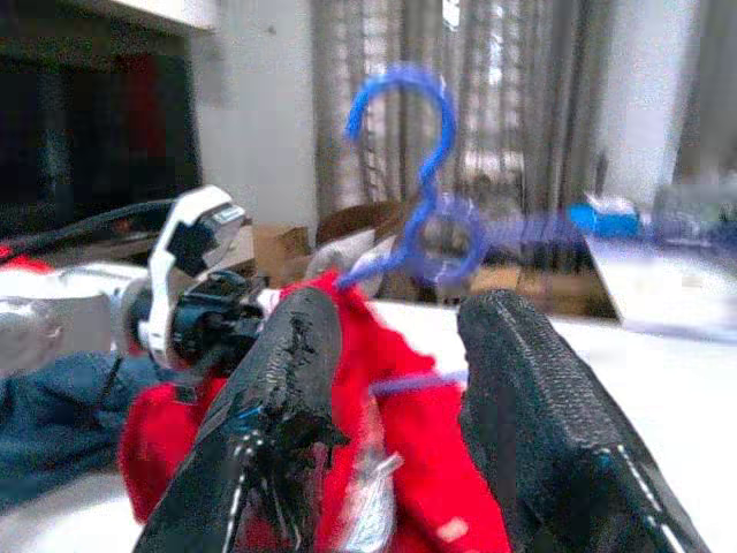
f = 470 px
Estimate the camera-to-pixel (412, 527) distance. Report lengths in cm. 34.3 cm
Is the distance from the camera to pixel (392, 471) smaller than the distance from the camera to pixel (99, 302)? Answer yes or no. no
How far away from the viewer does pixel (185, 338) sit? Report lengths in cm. 31.5 cm
